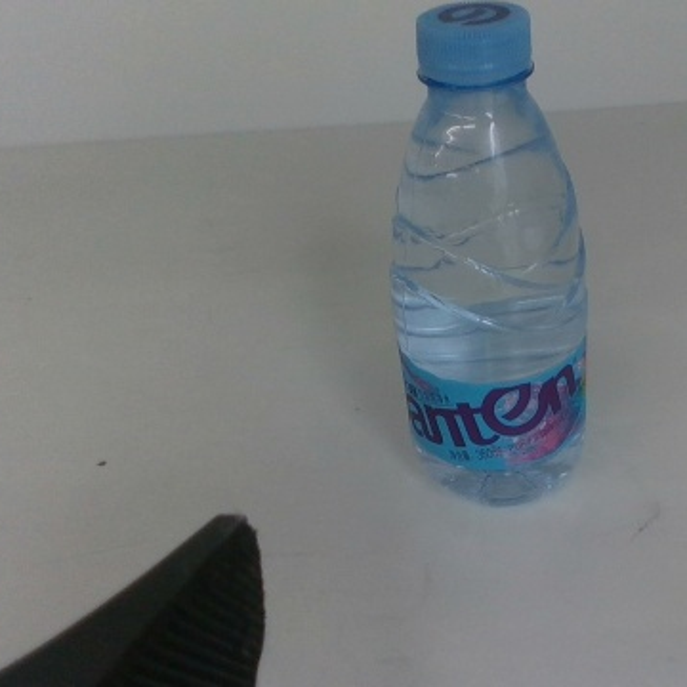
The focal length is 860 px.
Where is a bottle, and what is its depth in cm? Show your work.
Position in the image: (487, 237)
Edges: (394, 253), (582, 253)
Apparent size = 582 - 394 = 188 px
True size ~ 6.0 cm
Distance = focal length * true size / apparent size = 860 * 6.0 / 188 = 27.4 cm
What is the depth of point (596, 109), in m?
0.625
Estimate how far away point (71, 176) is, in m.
0.589
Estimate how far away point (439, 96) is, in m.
0.238
